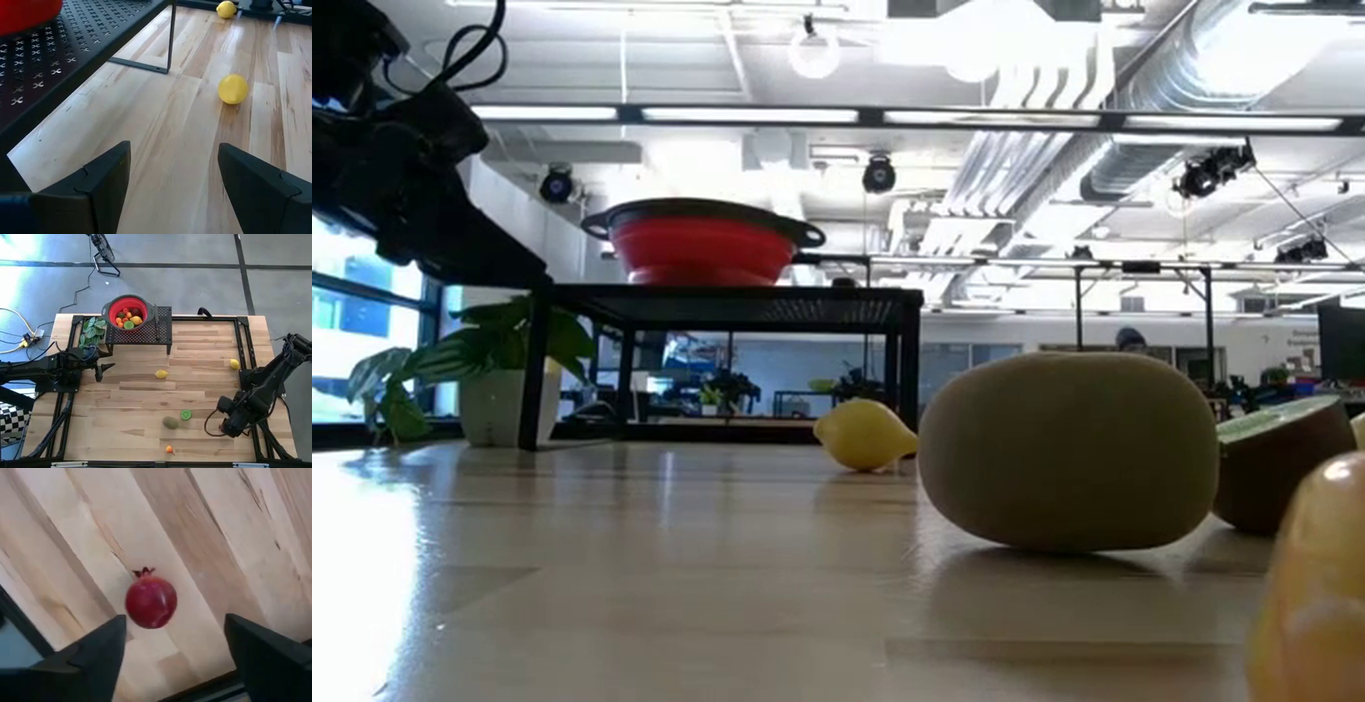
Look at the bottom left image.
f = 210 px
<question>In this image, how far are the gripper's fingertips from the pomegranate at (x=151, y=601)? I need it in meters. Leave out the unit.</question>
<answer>0.071</answer>
